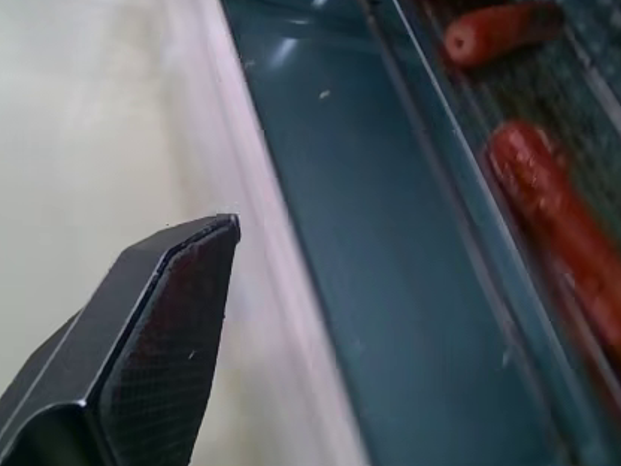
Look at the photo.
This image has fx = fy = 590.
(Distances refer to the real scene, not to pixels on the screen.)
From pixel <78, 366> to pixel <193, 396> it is 0.022 meters.
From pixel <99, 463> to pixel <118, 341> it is 0.012 meters.
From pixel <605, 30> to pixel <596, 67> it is 0.024 meters.
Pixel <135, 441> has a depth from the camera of 0.067 meters.
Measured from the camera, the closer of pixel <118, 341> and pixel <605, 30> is pixel <118, 341>.
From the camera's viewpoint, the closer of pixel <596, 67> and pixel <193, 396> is pixel <193, 396>.
